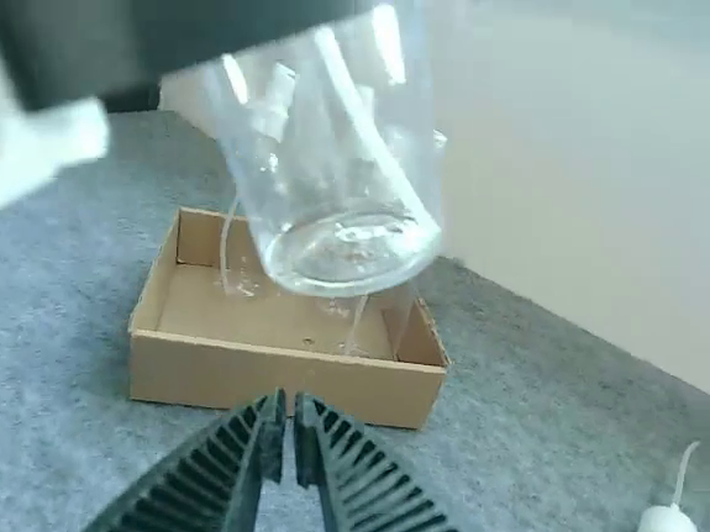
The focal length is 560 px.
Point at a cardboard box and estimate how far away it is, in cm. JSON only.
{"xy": [209, 348], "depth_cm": 25.3}
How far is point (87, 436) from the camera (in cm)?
24.6
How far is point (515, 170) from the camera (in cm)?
44.4
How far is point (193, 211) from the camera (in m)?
0.370
